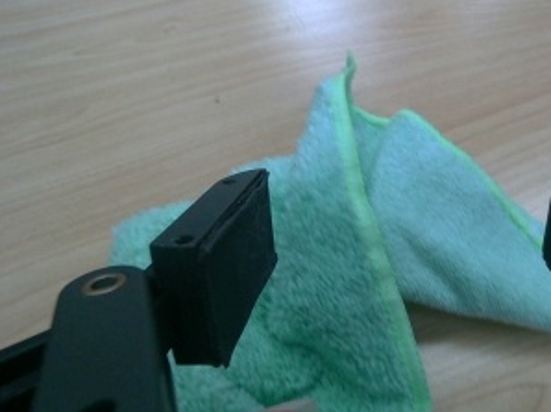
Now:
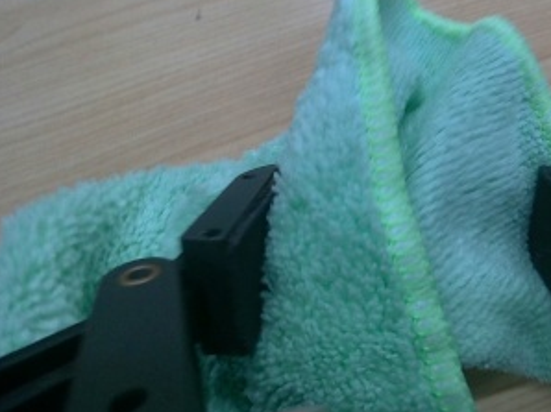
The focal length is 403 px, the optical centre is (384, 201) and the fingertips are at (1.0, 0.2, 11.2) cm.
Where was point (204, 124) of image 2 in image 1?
[224, 173]
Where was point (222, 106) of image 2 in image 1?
[236, 160]
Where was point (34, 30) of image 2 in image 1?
[97, 110]
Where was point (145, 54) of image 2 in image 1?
[179, 126]
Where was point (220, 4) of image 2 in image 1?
[233, 92]
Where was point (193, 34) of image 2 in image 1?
[214, 112]
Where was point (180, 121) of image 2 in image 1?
[207, 170]
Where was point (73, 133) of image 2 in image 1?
[130, 180]
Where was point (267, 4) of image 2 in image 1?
[266, 92]
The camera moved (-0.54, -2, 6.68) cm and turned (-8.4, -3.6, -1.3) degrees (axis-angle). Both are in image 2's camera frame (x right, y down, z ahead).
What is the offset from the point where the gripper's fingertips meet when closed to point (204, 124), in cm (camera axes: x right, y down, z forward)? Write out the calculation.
Match in image 1: (224, 173)
Lens distortion: small
Without the rotation = (224, 173) rotated by (8.4, 3.6, 1.3) degrees = (251, 111)
Shift in x = 251 − 204 = 47 px
Pixels from centre = 251 − 384 = -133 px
Depth = (focal length × move right − pixels from centre × move ahead) / shift = (403 × (-0.54) − (-133) × 6.68) / 47 = (-217.62 − (-888.44)) / 47 = 670.82 / 47 = 14.3 cm
Right of the camera = (x − centre x) × depth / focal length = (204 − 384) × 14.3 / 403 = -6.4 cm
Down from the camera = (y − centre y) × depth / focal length = (124 − 201) × 14.3 / 403 = -2.7 cm
From the fingertips = (right, down, depth) − fingertips = (-6.4, -2.7, 14.3) − (1.0, 0.2, 11.2) = (-7.4, -2.9, 3.1) cm
Between the fingers? no
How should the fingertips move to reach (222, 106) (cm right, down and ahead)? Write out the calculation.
Match in image 1: (236, 160)
Lens distortion: small
Without the rotation = (236, 160) rotated by (8.4, 3.6, 1.3) degrees = (262, 97)
Shift in x = 262 − 222 = 40 px
Pixels from centre = 262 − 384 = -122 px
Depth = (focal length × move right − pixels from centre × move ahead) / shift = (403 × (-0.54) − (-122) × 6.68) / 40 = (-217.62 − (-814.96)) / 40 = 597.34 / 40 = 14.9 cm
Right of the camera = (x − centre x) × depth / focal length = (222 − 384) × 14.9 / 403 = -6.0 cm
Down from the camera = (y − centre y) × depth / focal length = (106 − 201) × 14.9 / 403 = -3.5 cm
From the fingertips = (right, down, depth) − fingertips = (-6.0, -3.5, 14.9) − (1.0, 0.2, 11.2) = (-7.0, -3.7, 3.7) cm
Between the fingers? no
